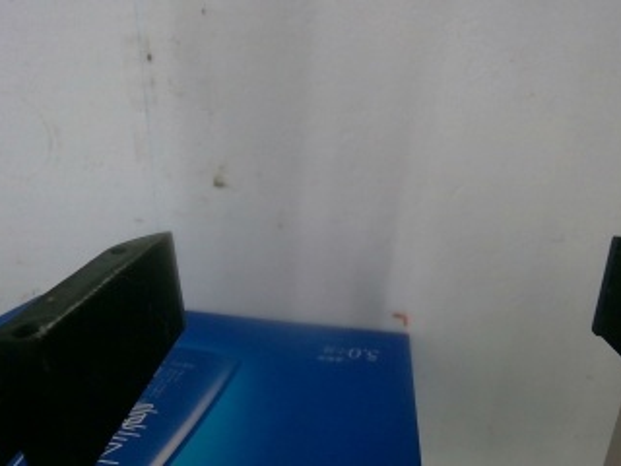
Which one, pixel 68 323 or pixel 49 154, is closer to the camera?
pixel 68 323

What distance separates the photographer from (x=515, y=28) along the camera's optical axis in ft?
0.66

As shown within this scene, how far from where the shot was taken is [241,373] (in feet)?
0.72

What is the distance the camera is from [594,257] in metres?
0.23

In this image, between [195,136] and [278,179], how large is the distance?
53 mm

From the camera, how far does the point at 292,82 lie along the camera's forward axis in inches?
8.93

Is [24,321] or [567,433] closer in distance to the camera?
[24,321]

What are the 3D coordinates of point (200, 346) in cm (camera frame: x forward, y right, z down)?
(24.2, -6.1, 6.4)

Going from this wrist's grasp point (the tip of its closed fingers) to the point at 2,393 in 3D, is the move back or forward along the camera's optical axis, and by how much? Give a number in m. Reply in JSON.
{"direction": "back", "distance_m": 0.050}

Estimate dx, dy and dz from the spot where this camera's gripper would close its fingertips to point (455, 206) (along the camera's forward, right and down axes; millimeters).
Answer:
(120, 63, -22)

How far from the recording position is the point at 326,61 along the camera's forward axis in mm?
221

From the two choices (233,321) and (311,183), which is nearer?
(311,183)

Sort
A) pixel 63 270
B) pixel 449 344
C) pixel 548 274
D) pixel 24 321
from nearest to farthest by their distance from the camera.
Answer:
pixel 24 321
pixel 548 274
pixel 449 344
pixel 63 270

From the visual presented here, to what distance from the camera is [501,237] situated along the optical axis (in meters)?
0.23

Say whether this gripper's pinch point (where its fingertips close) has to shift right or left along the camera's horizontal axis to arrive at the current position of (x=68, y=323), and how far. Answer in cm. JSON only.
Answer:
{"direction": "left", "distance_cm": 5.5}

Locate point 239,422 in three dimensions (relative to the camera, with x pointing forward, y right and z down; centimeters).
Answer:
(18.7, -3.1, 8.3)

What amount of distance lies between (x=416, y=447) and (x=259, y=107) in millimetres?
185

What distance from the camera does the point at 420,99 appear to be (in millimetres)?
219

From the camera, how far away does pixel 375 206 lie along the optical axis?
9.45 inches

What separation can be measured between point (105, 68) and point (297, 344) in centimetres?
18.8

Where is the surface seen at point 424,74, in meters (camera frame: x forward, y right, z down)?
(0.215, 0.059, -0.082)

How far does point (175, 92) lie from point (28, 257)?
0.15 metres

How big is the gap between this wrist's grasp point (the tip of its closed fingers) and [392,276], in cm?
14.4

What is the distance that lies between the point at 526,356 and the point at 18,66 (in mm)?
344

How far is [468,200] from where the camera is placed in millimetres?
231

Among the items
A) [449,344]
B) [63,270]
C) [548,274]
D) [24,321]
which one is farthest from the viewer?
[63,270]

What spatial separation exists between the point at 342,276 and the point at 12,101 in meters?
0.22
